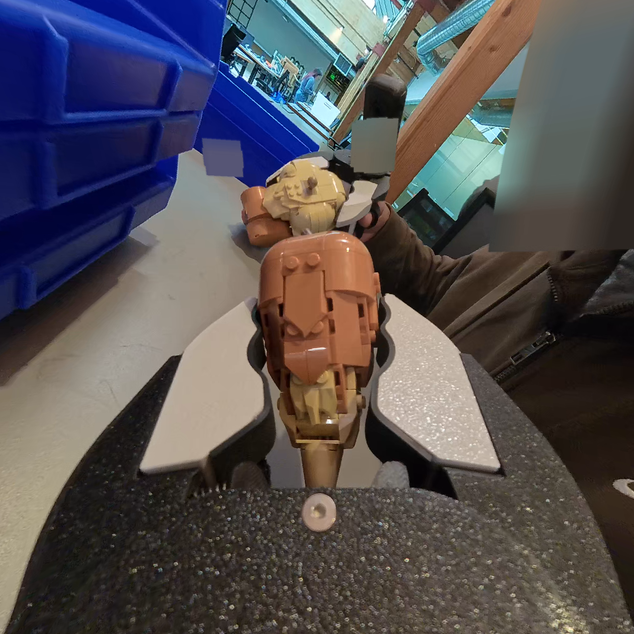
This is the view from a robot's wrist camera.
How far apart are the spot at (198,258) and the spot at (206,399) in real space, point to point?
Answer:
208 mm
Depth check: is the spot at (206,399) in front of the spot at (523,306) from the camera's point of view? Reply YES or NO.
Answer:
YES
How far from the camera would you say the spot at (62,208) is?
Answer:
130 mm
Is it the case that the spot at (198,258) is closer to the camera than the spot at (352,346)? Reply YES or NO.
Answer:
NO
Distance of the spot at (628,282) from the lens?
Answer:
234 mm
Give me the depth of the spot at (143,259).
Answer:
215 mm
